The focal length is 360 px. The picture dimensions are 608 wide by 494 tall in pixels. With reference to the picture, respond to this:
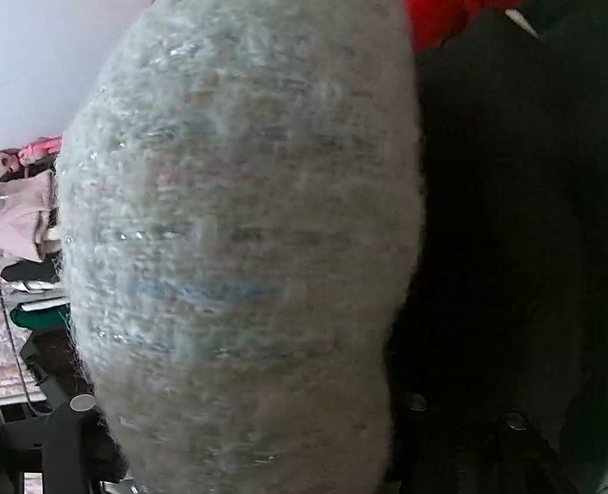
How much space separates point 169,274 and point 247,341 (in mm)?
17

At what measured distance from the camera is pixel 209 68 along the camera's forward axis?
54 millimetres

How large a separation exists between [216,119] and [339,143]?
2.2cm

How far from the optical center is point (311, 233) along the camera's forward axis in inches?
2.40

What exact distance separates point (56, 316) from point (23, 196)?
667mm

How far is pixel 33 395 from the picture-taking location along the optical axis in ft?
5.631

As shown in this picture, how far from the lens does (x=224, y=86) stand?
0.181ft

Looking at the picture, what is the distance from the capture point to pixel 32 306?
1.501 meters

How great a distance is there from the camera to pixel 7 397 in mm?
1613

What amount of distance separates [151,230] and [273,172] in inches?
0.89

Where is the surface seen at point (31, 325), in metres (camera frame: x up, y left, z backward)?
(-0.458, 1.463, -1.500)

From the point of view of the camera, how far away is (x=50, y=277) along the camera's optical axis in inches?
57.34

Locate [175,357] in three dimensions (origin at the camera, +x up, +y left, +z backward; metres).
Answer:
(-0.020, 0.022, -0.057)

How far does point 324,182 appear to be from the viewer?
0.200 feet

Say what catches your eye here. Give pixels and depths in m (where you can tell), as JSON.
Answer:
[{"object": "sweater", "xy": [240, 251], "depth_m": 0.057}, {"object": "dark green garment", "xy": [537, 222]}]
